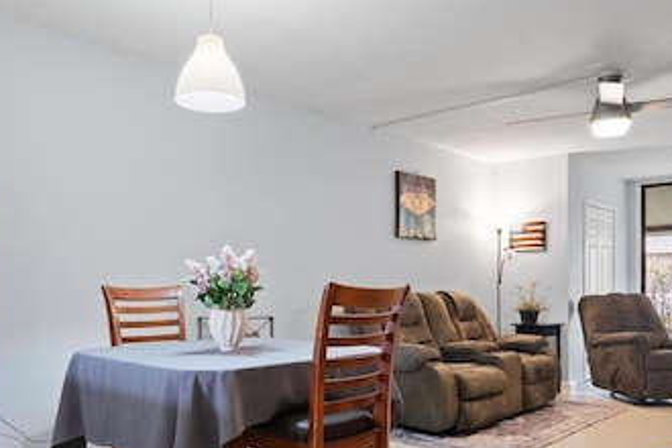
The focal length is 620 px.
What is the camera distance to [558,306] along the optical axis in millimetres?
6357

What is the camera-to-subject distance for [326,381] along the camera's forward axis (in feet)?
6.51

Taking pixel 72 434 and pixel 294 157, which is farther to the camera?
pixel 294 157

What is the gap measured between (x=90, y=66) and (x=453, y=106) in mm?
2622

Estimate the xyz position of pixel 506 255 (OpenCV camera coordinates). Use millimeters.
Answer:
(1866, 365, 6836)

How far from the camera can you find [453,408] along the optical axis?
418 cm

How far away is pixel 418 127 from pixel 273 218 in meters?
1.70

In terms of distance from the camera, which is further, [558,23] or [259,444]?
[558,23]

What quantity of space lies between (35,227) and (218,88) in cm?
150

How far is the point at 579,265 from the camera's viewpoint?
21.7 ft

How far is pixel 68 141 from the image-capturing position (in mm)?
3493

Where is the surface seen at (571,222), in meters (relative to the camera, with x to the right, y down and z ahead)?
(2.42, 0.01, 6.44)

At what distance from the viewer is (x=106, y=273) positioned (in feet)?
11.8

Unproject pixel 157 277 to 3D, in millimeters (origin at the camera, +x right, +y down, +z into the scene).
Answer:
(-1098, 343, 3844)

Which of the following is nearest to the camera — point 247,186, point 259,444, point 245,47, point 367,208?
point 259,444

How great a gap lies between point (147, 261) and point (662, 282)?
666 cm

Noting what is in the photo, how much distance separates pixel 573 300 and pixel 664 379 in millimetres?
1342

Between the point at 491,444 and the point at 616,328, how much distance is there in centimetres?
254

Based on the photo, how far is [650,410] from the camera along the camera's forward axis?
16.9ft

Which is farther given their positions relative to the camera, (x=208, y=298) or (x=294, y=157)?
(x=294, y=157)

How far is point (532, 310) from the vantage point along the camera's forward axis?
6.04 metres

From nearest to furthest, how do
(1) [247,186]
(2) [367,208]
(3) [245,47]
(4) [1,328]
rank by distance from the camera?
(4) [1,328] → (3) [245,47] → (1) [247,186] → (2) [367,208]

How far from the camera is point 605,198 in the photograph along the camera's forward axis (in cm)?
736
